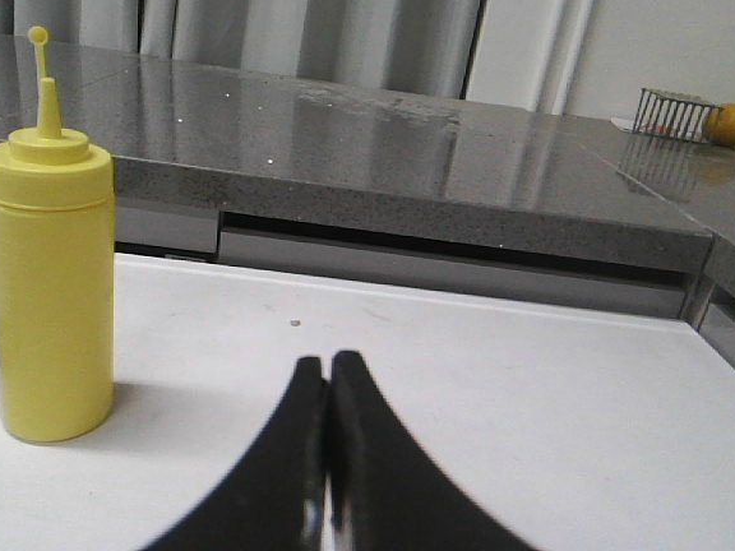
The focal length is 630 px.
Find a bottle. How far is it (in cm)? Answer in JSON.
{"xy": [46, 177], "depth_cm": 30.1}
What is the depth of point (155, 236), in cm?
60.1
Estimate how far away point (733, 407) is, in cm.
48.9
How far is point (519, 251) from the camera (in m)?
0.611
